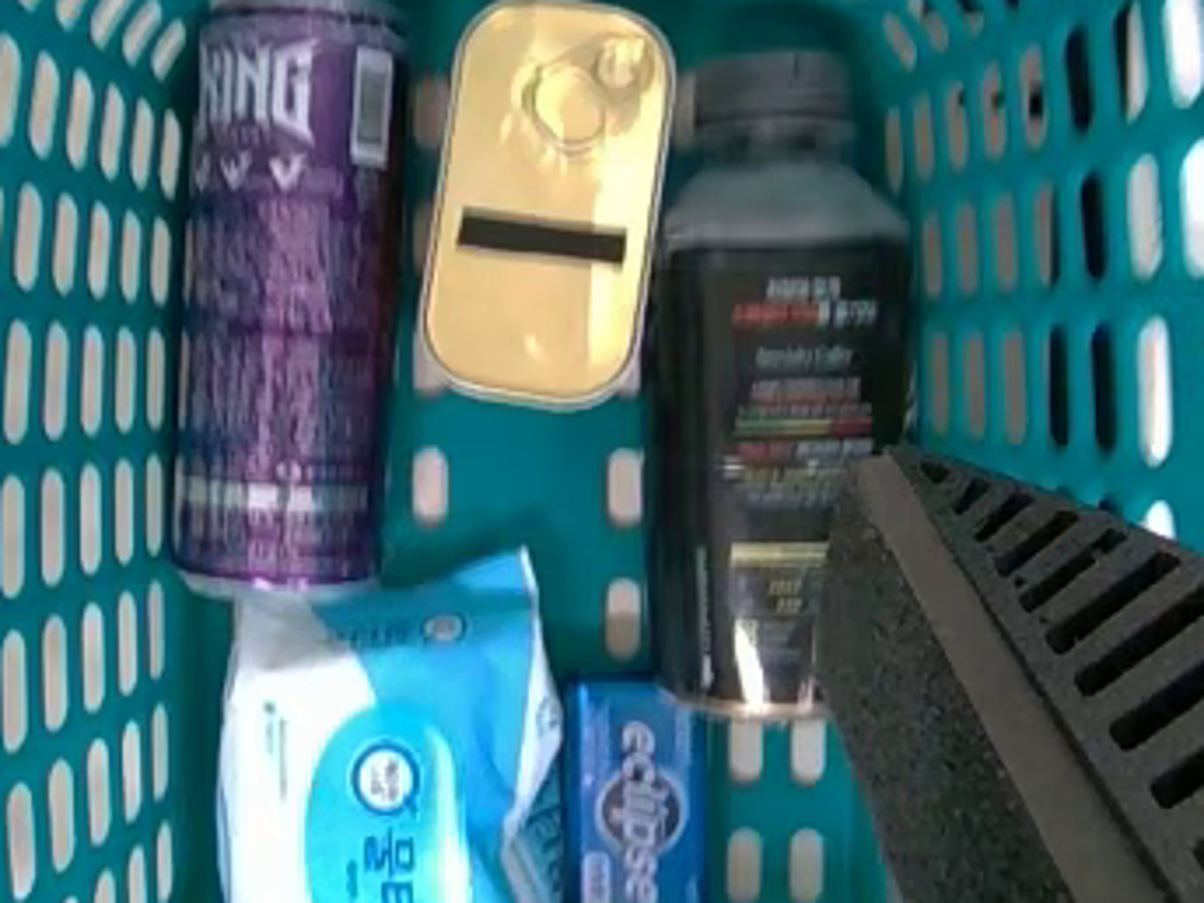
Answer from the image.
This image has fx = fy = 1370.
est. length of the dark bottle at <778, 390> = 16.5 centimetres
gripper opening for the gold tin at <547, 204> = 5.7 centimetres
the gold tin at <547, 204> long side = 10.4 centimetres
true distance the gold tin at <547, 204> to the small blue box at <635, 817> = 16.8 centimetres
